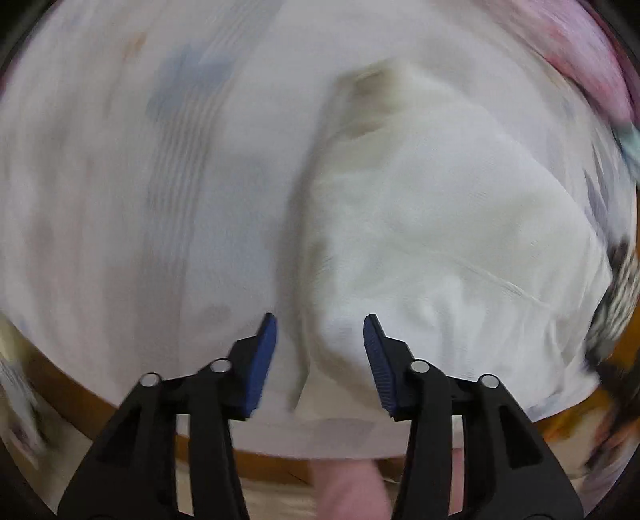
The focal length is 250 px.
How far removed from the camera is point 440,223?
0.617ft

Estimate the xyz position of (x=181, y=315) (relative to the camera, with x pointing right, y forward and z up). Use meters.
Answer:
(-0.134, 0.204, -0.055)

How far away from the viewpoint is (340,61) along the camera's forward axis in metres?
0.177

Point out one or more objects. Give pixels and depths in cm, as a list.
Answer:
- cream ribbed garment (440, 224): 18.8 cm
- blue leaf-print sheet (120, 200): 18.0 cm

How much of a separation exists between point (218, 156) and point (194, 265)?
9.9 centimetres

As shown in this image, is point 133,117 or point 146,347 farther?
point 146,347

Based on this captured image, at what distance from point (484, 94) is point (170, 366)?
0.454 m

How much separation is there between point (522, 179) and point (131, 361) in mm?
494

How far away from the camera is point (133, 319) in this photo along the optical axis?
0.656 ft

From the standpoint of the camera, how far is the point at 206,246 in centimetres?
19.8

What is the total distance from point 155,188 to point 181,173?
0.031 metres

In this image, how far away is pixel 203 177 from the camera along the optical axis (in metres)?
0.188

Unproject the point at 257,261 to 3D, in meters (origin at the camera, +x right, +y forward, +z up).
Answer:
(-0.053, 0.202, -0.003)

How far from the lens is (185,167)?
0.184 meters

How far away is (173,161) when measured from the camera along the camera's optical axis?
0.182 metres

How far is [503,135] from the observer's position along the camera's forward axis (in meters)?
0.189
